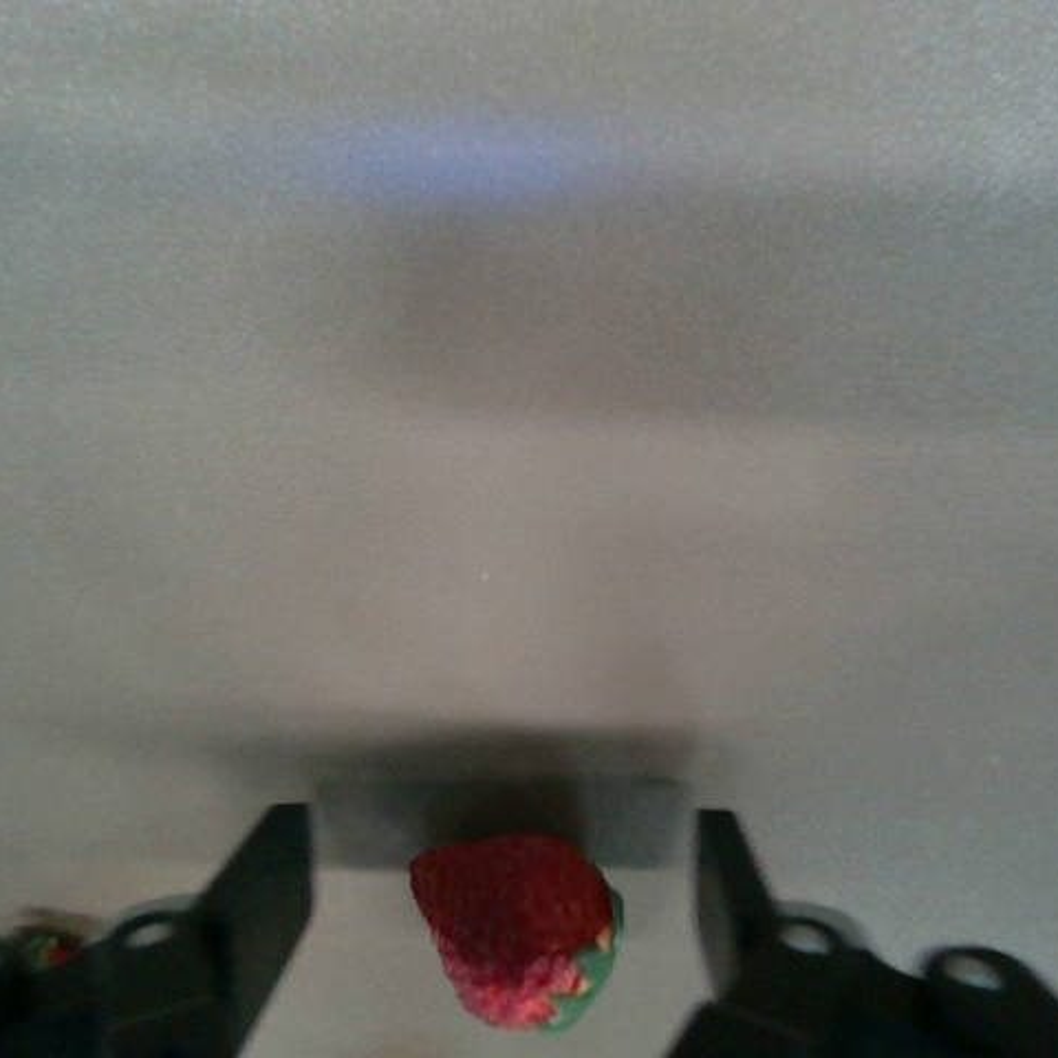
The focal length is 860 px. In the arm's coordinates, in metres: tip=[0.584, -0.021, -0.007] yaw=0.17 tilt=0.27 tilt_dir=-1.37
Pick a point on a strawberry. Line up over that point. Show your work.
Strawberry: at (523, 915)
Going straight down, the gripper lands at: (509, 842)
Error right in the image ~ 0.004 m
Error up in the image ~ 0.003 m
Image right, in the arm's axes = (cos(yaw), sin(yaw)) = (cos(0.17), sin(0.17)) = (0.986, 0.169)
Image up, in the arm's axes = (-sin(yaw), cos(yaw)) = (-0.169, 0.986)
Move = error right * image right + error up * image up = 0.004 * (0.986, 0.169) + 0.003 * (-0.169, 0.986) = (0.003, 0.004) m
Goal = tip + move = (0.584, -0.021) + (0.003, 0.004) = (0.587, -0.017) m
Length of the move = sqrt(0.003**2 + 0.004**2) = 0.005 m
Already lined up (within 0.02 m)? 0.005 < 0.02, so yes
